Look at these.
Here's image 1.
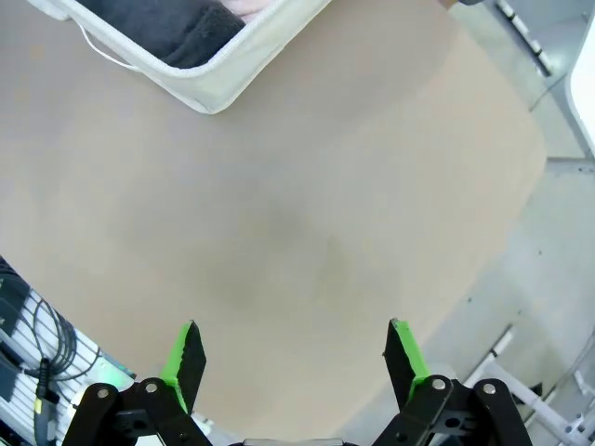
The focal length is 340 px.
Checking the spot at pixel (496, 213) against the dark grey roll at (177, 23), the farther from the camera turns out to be the spot at pixel (496, 213).
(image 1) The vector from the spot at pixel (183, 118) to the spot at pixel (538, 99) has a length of 1814 mm.
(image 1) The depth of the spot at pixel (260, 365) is 375 mm.
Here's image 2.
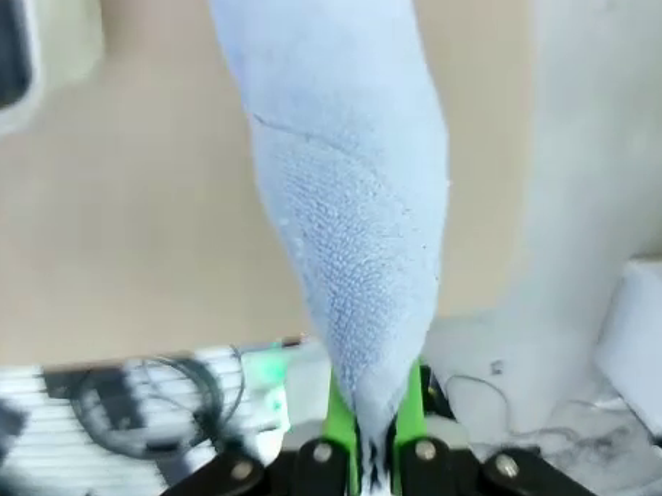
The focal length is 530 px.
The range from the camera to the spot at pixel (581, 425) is 2129 mm.
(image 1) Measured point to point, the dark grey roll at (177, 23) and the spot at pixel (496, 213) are 421 mm apart.
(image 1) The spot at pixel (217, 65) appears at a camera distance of 193 mm.
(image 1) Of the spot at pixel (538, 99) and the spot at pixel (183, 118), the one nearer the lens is the spot at pixel (183, 118).
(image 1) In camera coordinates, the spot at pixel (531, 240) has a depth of 1491 mm.
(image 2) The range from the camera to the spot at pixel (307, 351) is 710 mm.
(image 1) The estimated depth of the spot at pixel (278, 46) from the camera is 302 mm.
